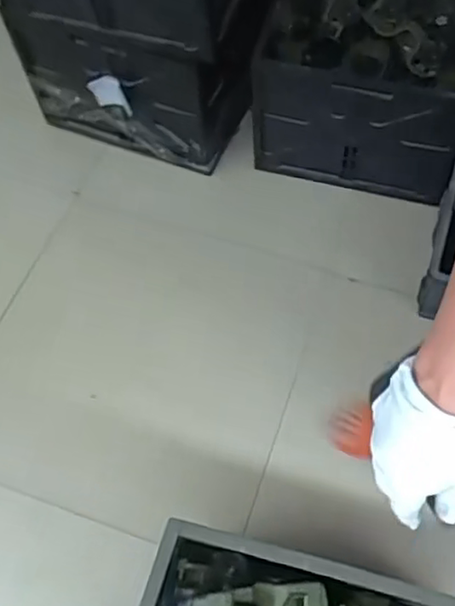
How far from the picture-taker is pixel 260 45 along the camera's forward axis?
1.179 metres

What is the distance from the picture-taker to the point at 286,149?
1.332 m

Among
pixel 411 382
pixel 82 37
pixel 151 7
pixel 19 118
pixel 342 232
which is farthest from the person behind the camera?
pixel 19 118

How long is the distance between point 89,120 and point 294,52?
0.518 meters

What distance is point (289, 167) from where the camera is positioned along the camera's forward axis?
1.379 meters

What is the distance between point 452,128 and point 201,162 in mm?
547

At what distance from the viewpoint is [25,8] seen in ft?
3.817

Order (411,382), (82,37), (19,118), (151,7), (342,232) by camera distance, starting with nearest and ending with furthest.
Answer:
(411,382) < (151,7) < (82,37) < (342,232) < (19,118)

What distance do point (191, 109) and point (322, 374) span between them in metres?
0.599

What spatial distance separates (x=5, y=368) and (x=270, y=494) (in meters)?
0.547

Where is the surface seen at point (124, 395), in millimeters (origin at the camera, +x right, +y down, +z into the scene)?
(-185, 166, 1198)

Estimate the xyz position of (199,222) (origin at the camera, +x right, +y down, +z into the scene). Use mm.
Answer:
(-59, -177, 1377)

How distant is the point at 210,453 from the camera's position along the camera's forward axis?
3.856ft

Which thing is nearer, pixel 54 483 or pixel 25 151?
pixel 54 483

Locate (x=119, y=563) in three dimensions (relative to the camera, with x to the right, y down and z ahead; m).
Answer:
(-0.176, 0.431, 1.114)

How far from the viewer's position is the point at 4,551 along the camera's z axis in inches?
44.54

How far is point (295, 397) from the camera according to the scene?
1.212 metres

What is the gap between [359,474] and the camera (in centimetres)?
116.1

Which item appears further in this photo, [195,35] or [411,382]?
[195,35]

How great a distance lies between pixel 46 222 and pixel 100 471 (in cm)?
58.7

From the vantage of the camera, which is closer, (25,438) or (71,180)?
(25,438)

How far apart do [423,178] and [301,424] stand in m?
0.566

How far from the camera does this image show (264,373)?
123.5 centimetres
